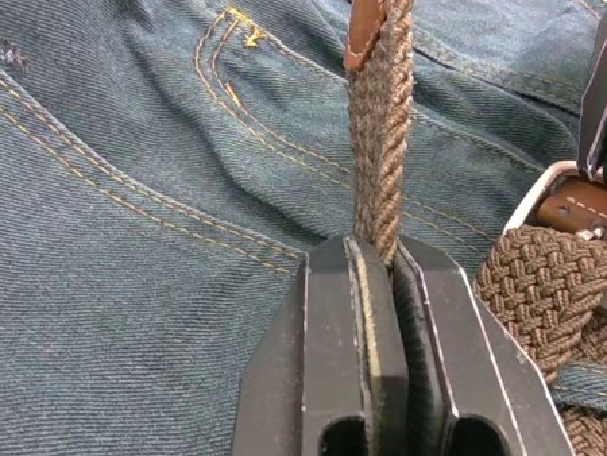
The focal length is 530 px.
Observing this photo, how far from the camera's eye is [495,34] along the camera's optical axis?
243 millimetres

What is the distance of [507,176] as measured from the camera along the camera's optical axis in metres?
0.170

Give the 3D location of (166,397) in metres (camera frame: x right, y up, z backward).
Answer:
(-0.029, -0.036, -0.114)

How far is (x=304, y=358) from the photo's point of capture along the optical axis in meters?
0.061

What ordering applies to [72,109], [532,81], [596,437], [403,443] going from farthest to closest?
[532,81]
[72,109]
[596,437]
[403,443]

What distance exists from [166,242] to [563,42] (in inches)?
7.53

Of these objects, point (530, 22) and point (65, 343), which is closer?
point (65, 343)

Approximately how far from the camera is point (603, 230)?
12.0cm

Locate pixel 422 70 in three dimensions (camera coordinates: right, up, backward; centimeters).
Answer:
(4.5, 6.0, -20.1)

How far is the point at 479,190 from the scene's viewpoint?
0.166 m

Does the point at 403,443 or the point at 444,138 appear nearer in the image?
the point at 403,443

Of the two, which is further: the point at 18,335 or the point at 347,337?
the point at 18,335

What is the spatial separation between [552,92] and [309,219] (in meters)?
0.121

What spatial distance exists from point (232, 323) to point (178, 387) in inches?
0.78

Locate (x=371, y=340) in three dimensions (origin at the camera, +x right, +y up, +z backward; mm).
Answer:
(8, -14, -64)

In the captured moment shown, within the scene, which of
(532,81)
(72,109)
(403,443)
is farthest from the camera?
(532,81)

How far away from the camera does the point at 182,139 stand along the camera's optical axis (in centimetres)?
16.6

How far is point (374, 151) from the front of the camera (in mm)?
85

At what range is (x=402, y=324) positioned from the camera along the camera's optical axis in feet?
0.230

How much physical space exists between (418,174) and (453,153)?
0.059ft

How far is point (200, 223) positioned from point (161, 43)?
70 millimetres

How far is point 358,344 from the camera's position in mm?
63

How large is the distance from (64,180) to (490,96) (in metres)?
0.145
